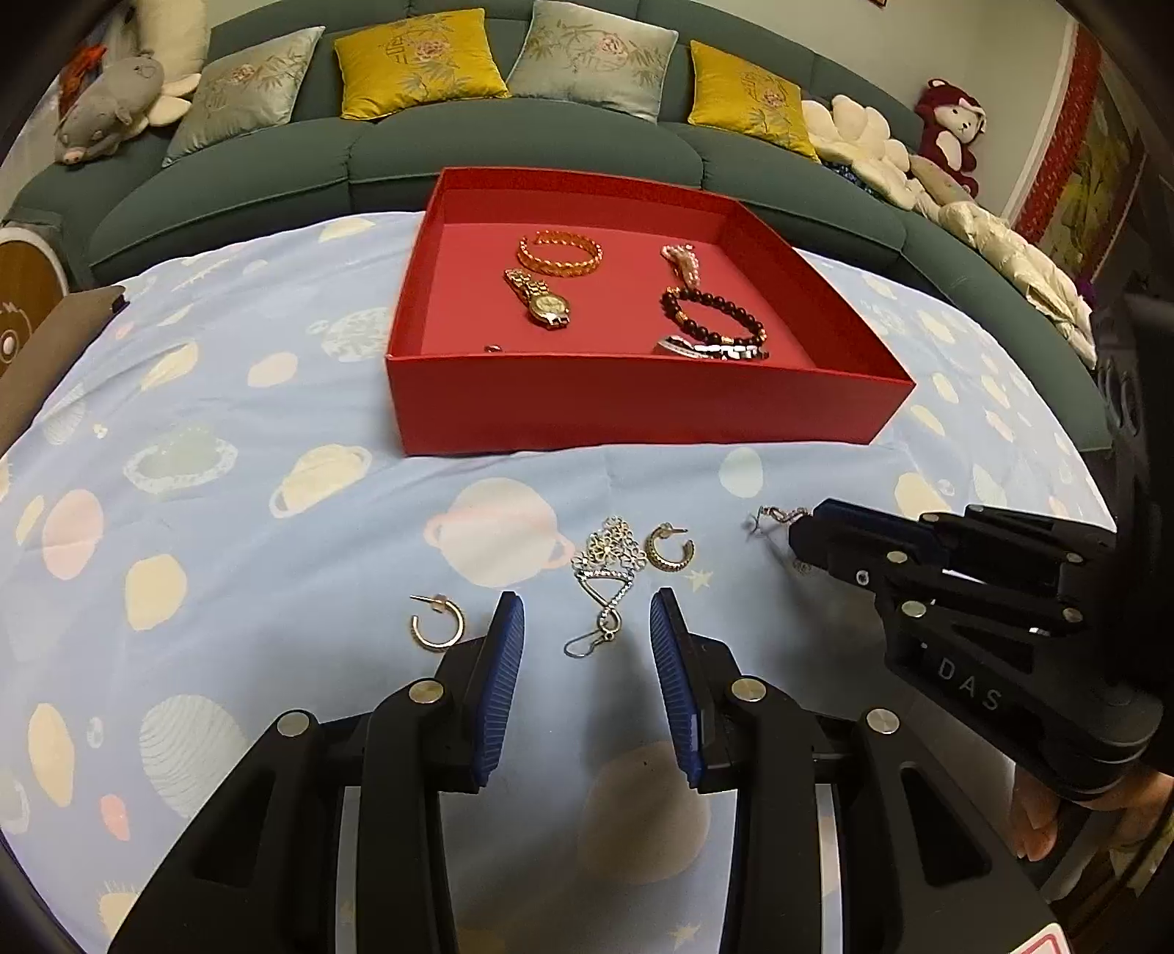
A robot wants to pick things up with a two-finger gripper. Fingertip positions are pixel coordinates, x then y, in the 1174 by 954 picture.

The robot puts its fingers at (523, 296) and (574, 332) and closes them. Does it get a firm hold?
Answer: No

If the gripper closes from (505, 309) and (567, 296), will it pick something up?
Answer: Yes

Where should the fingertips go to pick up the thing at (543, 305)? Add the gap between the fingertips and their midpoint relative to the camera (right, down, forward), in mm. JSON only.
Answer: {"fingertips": [[503, 300], [564, 293]], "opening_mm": 36, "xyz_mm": [-31, -111, 238]}

